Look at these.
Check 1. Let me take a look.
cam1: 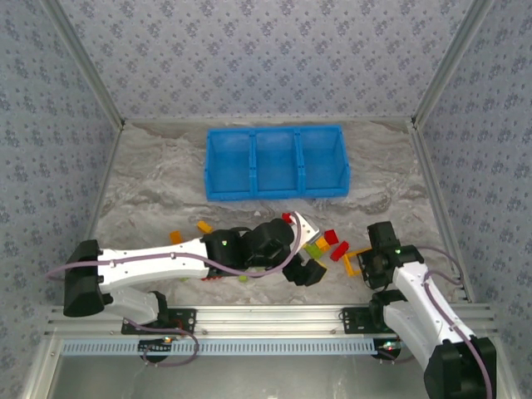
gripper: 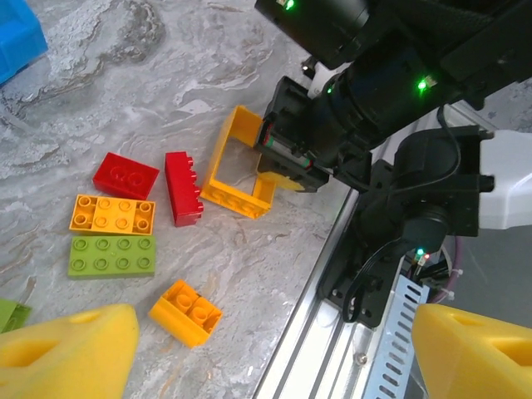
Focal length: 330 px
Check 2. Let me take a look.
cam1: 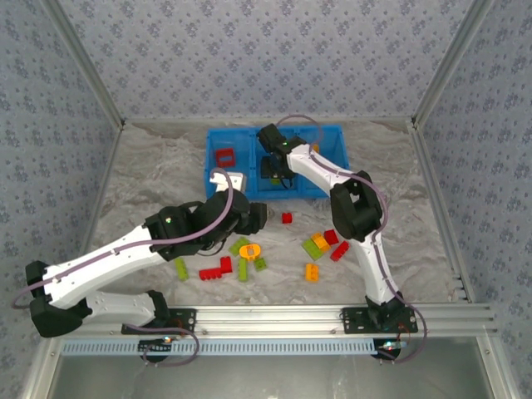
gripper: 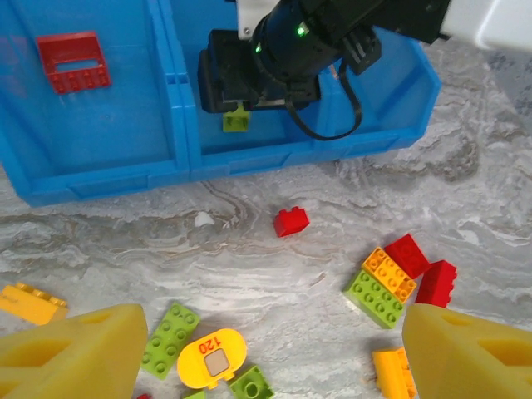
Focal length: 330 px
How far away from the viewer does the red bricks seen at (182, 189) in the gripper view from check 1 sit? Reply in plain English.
The camera is 291 mm from the red bricks seen at (182, 189) in the gripper view from check 1.
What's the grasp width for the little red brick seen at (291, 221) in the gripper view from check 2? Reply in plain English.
Around 41 mm, I'd say.
